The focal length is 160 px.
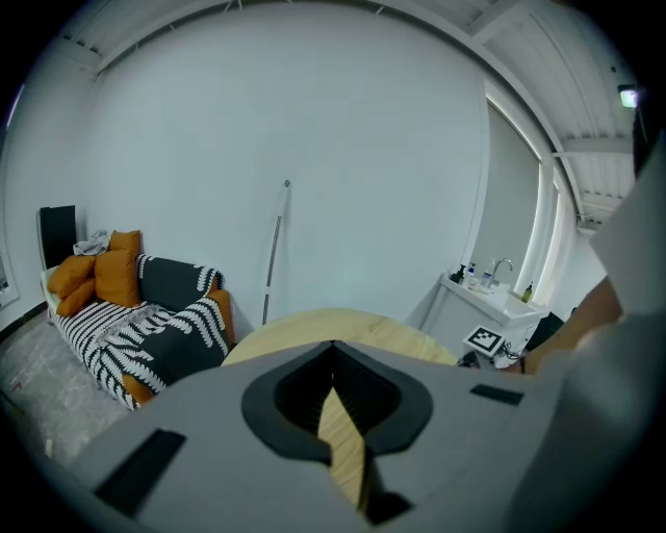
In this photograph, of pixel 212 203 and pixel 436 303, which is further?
pixel 436 303

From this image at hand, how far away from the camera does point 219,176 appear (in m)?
0.62

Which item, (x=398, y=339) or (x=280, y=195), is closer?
(x=398, y=339)

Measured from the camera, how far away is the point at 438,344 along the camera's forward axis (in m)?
0.40

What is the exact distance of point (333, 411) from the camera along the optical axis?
0.674 ft

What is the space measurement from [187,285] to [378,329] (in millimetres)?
957

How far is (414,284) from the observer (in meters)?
0.90

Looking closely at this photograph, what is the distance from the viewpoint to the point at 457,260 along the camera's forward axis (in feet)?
2.90

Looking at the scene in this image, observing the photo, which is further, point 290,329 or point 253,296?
point 253,296

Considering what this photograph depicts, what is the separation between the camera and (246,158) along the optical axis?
0.61 meters

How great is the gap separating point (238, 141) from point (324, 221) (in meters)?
0.59

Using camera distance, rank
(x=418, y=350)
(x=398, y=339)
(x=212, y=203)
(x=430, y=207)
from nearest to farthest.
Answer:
(x=418, y=350)
(x=398, y=339)
(x=212, y=203)
(x=430, y=207)

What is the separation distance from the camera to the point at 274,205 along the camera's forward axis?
27.45 inches

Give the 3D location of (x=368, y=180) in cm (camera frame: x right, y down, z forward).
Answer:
(17.2, -41.3, 70.0)

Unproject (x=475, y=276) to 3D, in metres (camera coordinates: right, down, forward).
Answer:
(1.088, 0.085, 0.965)

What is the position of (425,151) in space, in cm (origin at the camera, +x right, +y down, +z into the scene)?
(49.5, -61.6, 66.7)

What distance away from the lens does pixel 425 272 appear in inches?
34.78

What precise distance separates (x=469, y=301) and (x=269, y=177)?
1.22 meters

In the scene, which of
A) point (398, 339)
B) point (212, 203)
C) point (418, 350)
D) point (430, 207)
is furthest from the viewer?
point (430, 207)

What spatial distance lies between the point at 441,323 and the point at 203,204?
1565 mm

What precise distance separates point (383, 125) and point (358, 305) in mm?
990

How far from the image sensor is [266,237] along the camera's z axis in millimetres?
740

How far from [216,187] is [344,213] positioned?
2.178 feet
